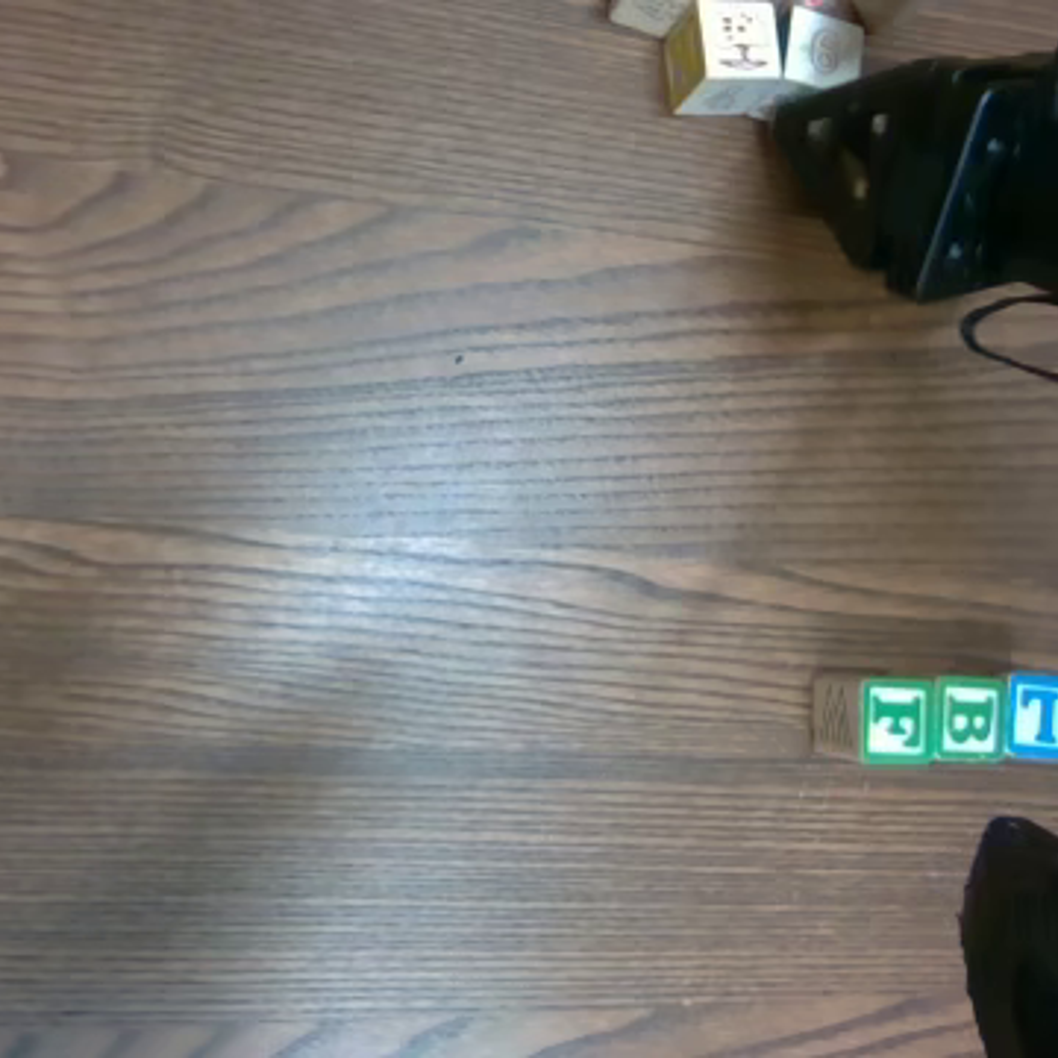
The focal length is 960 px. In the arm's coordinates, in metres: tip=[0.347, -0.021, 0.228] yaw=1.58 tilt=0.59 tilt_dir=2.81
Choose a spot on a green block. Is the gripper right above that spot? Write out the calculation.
Green block: pixel (894, 700)
Where the gripper would land: (294, 691)
Offset right in the image ≈ 0.208 m
Offset up in the image ≈ -0.003 m
Image right, in the arm's axes = (cos(yaw), sin(yaw)) = (cos(1.58), sin(1.58)) = (-0.009, 1.000)
Image up, in the arm's axes = (-sin(yaw), cos(yaw)) = (-1.000, -0.009)
Move = offset right · image right + offset up · image up = 0.208 · (-0.009, 1.000) + (-0.003) · (-1.000, -0.009) = (0.001, 0.208) m
Goal = tip + move = (0.347, -0.021) + (0.001, 0.208) = (0.348, 0.187) m
Length of the move = √(0.001² + 0.208²) = 0.208 m
Lined up (within 0.02 m)? 0.208 ≥ 0.02, so no
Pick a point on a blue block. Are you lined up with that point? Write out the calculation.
Blue block: pixel (1044, 695)
Where the gripper would land: (294, 691)
Offset right in the image ≈ 0.263 m
Offset up in the image ≈ 0.000 m
Image right, in the arm's axes = (cos(yaw), sin(yaw)) = (cos(1.58), sin(1.58)) = (-0.009, 1.000)
Image up, in the arm's axes = (-sin(yaw), cos(yaw)) = (-1.000, -0.009)
Move = offset right · image right + offset up · image up = 0.263 · (-0.009, 1.000) + 0.000 · (-1.000, -0.009) = (-0.002, 0.263) m
Goal = tip + move = (0.347, -0.021) + (-0.002, 0.263) = (0.345, 0.242) m
Length of the move = √((-0.002)² + 0.263²) = 0.263 m
Lined up (within 0.02 m)? 0.263 ≥ 0.02, so no
